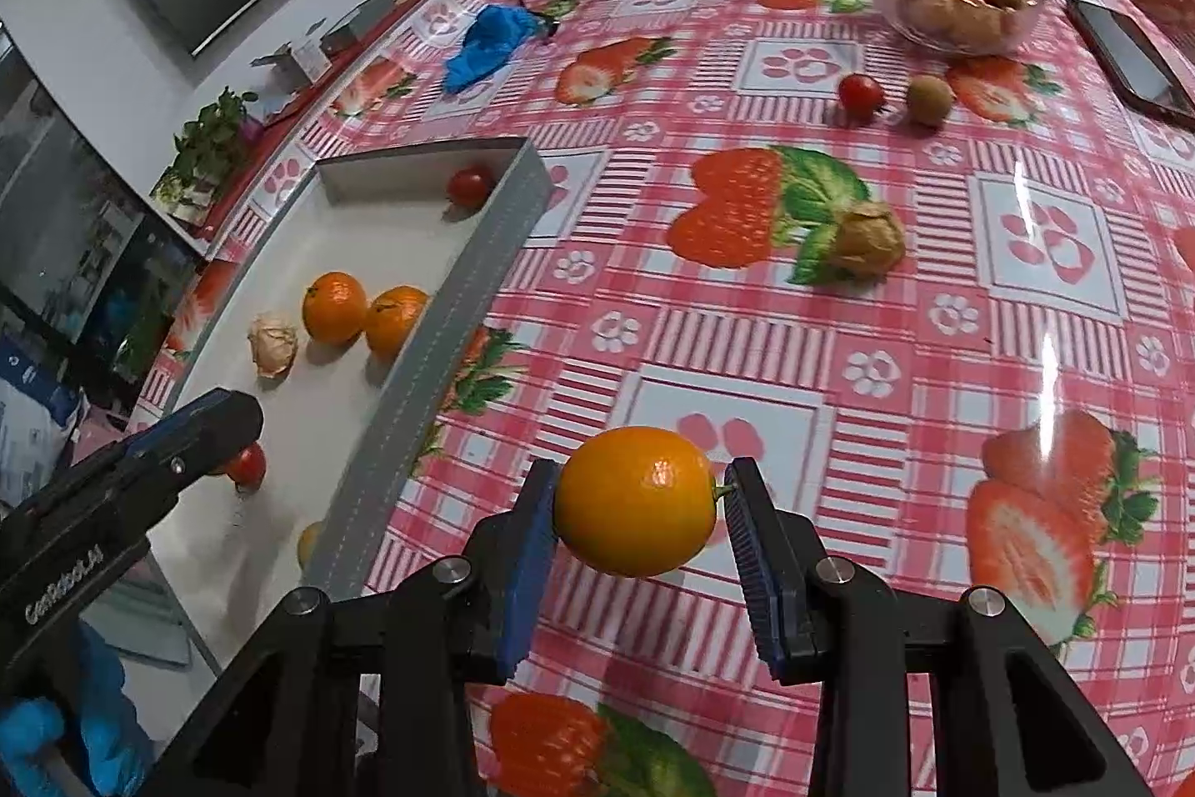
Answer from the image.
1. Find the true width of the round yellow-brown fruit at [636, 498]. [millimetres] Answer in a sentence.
I'd put it at 34mm.
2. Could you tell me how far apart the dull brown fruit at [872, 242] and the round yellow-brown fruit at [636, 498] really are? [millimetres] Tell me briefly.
Estimated: 125mm.
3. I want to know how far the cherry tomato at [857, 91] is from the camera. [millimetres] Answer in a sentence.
It's roughly 216mm from the lens.
